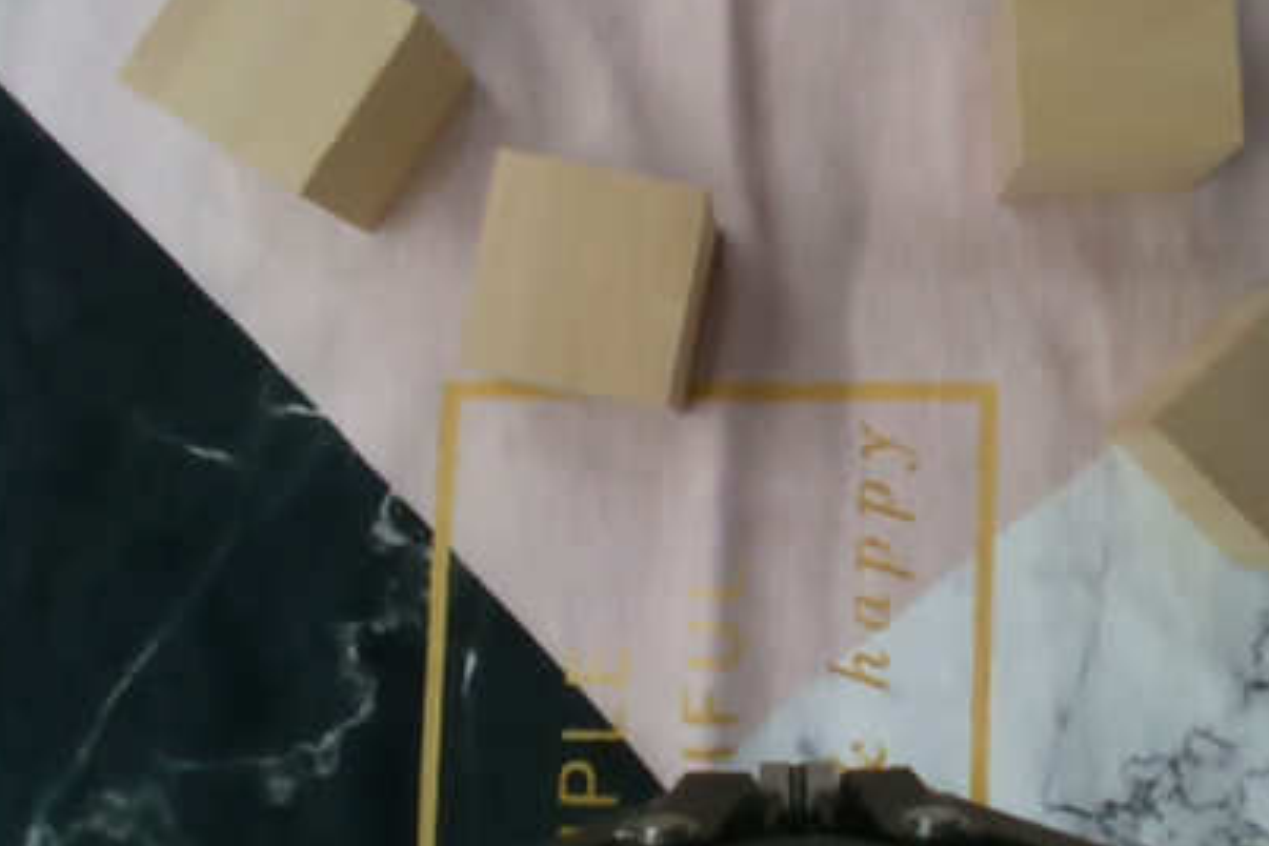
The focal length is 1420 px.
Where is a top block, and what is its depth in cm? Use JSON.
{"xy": [1112, 23], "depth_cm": 38.8}
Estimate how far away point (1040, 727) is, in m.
0.434
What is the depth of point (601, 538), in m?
0.437
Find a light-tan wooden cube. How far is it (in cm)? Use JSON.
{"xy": [601, 235], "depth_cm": 38.4}
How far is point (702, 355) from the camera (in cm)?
43.9
